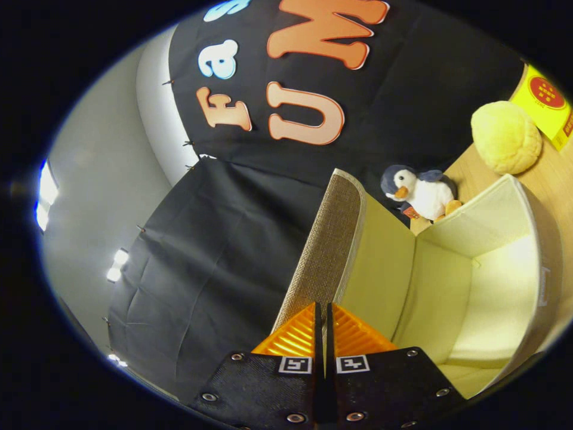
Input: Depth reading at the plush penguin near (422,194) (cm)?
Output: 37.3 centimeters.
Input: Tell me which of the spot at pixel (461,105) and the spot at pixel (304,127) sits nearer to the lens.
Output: The spot at pixel (461,105).
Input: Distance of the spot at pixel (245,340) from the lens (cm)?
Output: 62.9 centimeters.
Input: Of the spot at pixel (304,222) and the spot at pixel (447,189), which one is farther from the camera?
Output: The spot at pixel (304,222).
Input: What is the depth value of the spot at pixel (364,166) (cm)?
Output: 74.8 centimeters.
